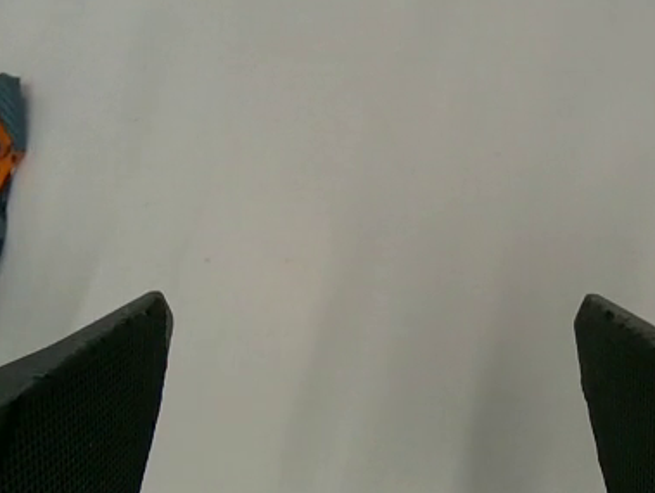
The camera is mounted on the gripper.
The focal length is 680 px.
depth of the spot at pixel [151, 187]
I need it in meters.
The spot at pixel [151, 187] appears at a camera distance of 0.489 meters.
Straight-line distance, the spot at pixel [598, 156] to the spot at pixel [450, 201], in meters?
The straight-line distance between the spot at pixel [598, 156] and the spot at pixel [450, 201] is 0.084 meters.
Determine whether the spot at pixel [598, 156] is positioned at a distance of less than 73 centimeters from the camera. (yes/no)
yes
